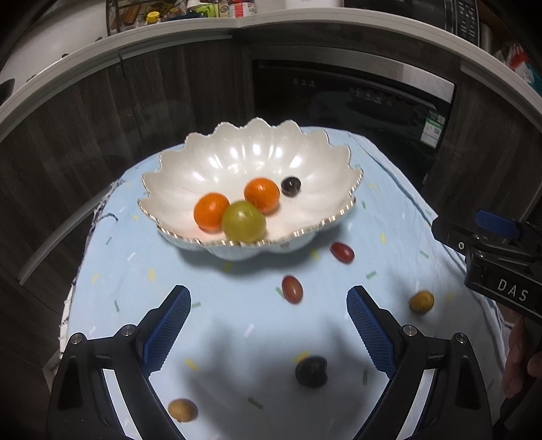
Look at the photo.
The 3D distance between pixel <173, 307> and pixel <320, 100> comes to 595 millimetres.
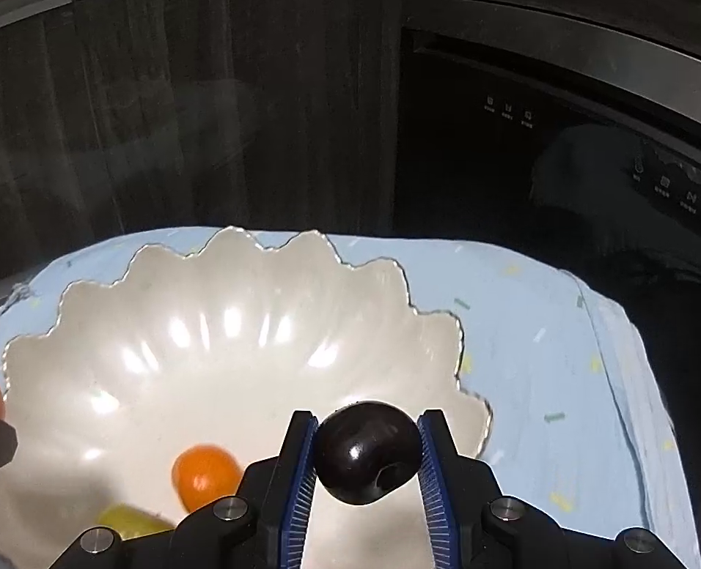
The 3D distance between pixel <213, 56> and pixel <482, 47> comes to 315 millimetres.
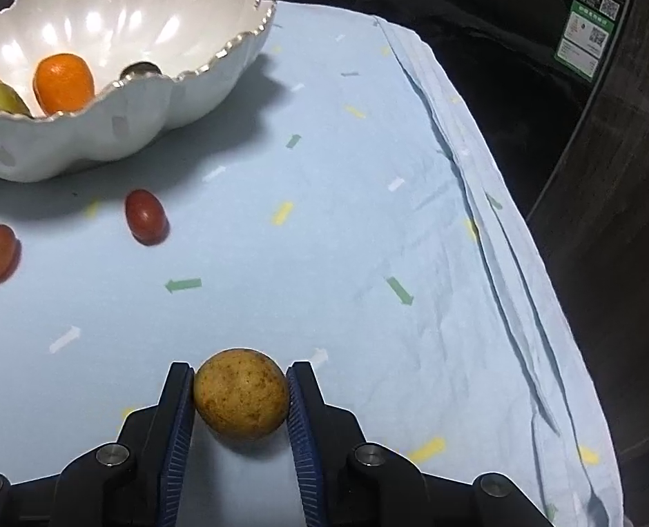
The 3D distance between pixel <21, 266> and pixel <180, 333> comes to 87 millimetres.
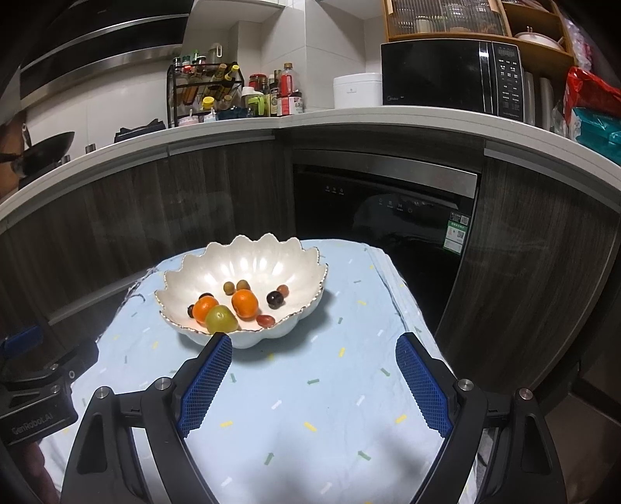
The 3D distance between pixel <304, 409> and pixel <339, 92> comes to 990 millimetres.
